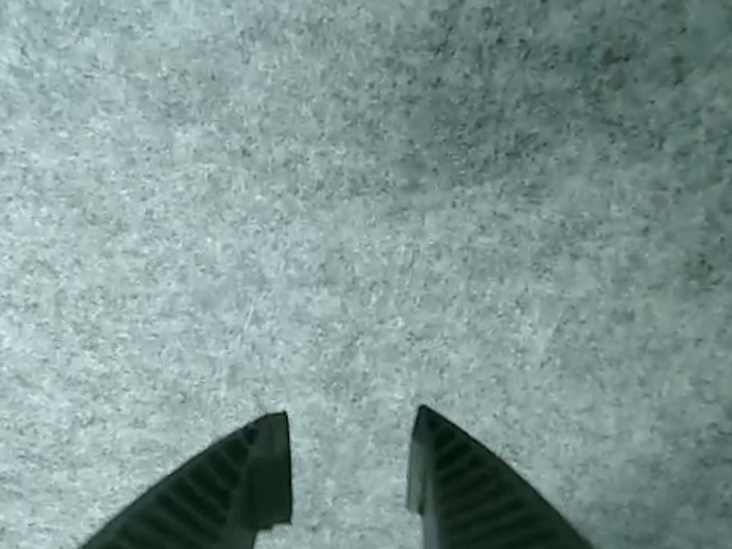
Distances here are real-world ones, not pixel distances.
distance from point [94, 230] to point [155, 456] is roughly 2.9 inches
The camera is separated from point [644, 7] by 7.3 inches.
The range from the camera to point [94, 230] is 7.7 inches.
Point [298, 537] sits 9.0 inches from the camera.
